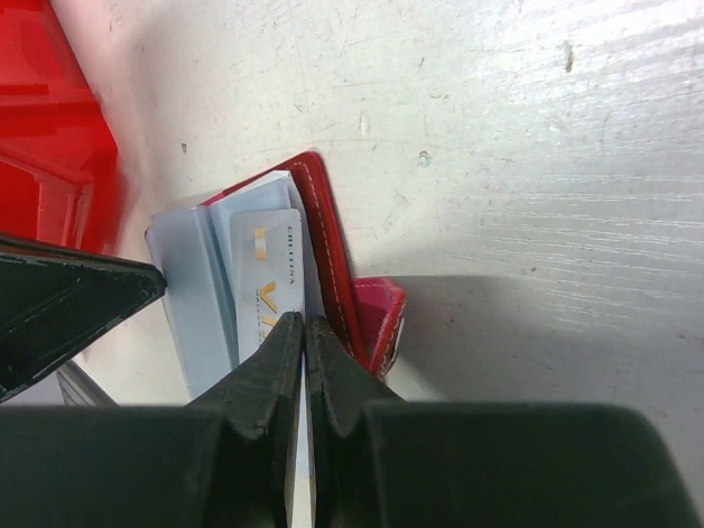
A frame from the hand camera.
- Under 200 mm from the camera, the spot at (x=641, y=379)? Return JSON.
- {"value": true}
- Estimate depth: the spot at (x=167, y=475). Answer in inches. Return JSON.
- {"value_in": 1.2}
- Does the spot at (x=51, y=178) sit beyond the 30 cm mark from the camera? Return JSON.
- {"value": false}
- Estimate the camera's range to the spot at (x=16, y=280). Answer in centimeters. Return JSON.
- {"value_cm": 19.4}
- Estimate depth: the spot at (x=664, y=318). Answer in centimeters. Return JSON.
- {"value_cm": 9.2}
